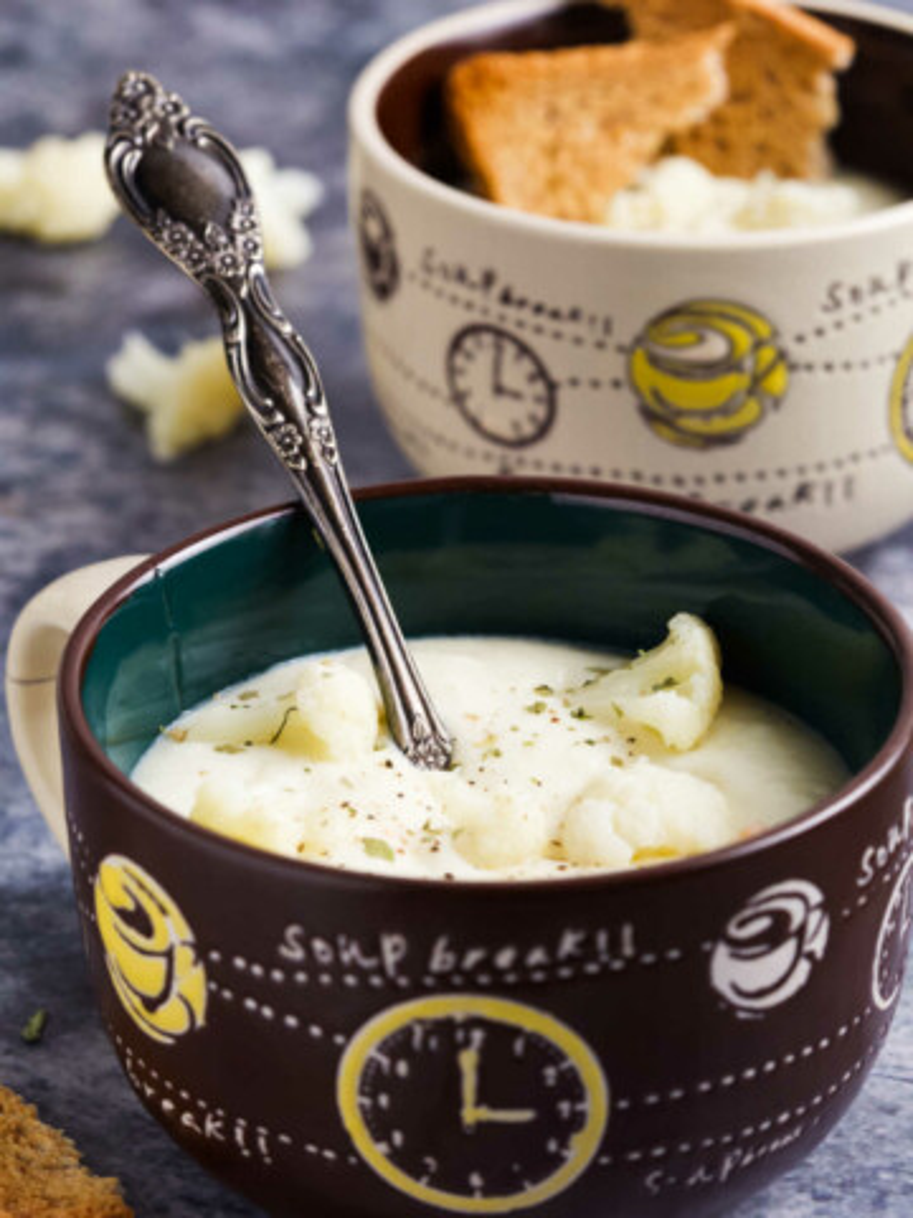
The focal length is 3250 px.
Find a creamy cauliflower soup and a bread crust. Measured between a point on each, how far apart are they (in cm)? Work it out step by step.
Creamy cauliflower soup: pixel (508, 767), depth ≈ 46.7 cm
Bread crust: pixel (579, 117), depth ≈ 64.0 cm
Difference in the image plane ≈ 12.1 cm
Depth difference = 64.0 − 46.7 = 17.3 cm
Straight-line distance = √(difference in the image plane² + depth difference²) = √(12.1² + 17.3²) = 21.1 cm
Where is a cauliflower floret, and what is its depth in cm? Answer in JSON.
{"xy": [645, 818], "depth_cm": 43.9}
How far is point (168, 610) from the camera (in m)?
0.48
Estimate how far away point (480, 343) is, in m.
0.59
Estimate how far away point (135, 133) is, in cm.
51.6
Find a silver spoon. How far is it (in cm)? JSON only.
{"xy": [262, 356], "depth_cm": 50.3}
